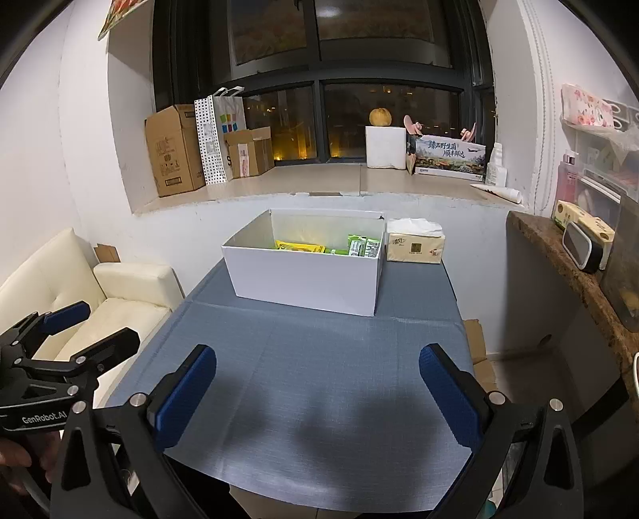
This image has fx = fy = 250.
Prompt: What's the range from the camera to pixel (286, 308) in inches? Reply in plain English.
Response: Roughly 18.1 inches from the viewpoint.

Prompt: farther from camera: pixel (490, 175) or pixel (474, 324)? Reply in plain English.
Response: Pixel (474, 324) is farther.

Prompt: is pixel (201, 463) nearer to camera compared to pixel (405, 245)
Response: yes

Prompt: Which one is closer to the lens, pixel (167, 143) or pixel (300, 433), in this image? Reply in plain English.
Response: Looks like pixel (300, 433).

